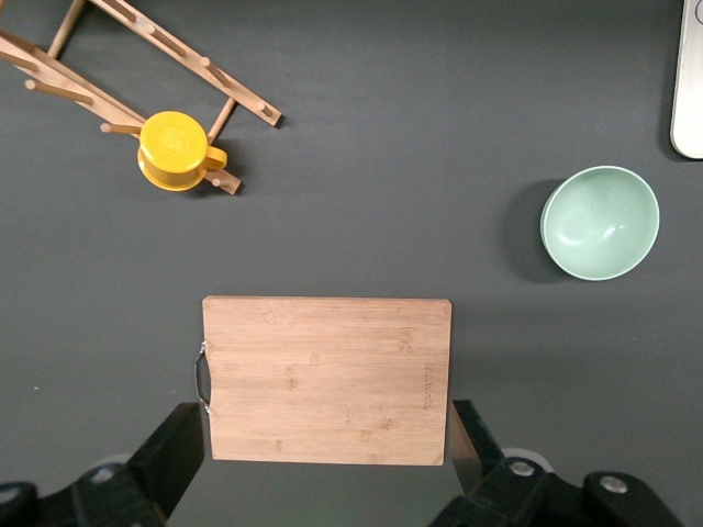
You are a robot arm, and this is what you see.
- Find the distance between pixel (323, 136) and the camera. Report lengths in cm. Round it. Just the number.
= 54
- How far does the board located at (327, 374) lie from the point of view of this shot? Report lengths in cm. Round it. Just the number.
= 58
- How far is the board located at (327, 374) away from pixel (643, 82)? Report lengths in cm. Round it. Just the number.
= 54
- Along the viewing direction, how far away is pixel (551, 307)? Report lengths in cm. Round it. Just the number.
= 57
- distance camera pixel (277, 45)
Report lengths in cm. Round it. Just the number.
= 52
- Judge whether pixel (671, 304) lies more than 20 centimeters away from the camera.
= Yes.
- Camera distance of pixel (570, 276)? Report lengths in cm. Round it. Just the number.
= 56
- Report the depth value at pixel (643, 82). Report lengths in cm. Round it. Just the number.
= 52
